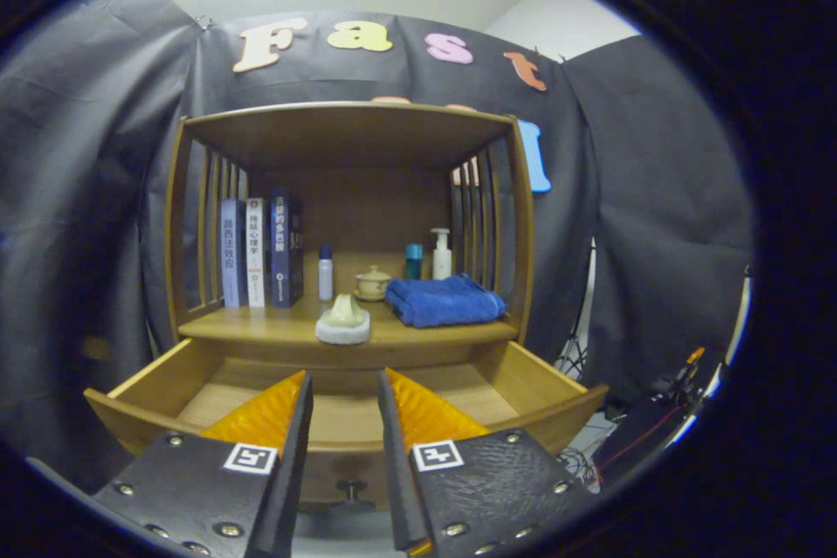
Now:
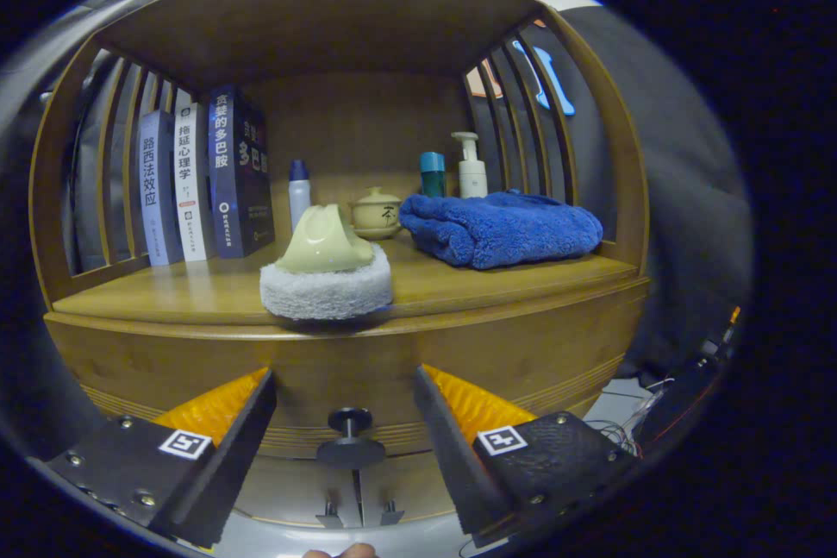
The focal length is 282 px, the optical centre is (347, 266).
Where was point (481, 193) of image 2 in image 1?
[444, 274]
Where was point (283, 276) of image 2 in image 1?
[326, 326]
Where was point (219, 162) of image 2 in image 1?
[278, 247]
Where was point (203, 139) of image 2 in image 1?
[267, 227]
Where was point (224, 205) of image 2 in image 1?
[280, 275]
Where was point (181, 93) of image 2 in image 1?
[241, 172]
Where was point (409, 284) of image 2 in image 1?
[380, 332]
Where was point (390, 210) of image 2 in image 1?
[381, 285]
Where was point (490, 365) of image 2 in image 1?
[409, 370]
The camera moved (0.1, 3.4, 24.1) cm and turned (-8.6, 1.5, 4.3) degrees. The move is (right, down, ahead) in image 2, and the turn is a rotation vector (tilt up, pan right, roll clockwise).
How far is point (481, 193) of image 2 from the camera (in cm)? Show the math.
Match in image 1: (444, 274)
Lens distortion: too large to triangulate
Estimated depth ≈ 39.5 cm
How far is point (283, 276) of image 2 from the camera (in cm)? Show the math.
Match in image 1: (326, 326)
Lens distortion: too large to triangulate
Estimated depth ≈ 13.9 cm
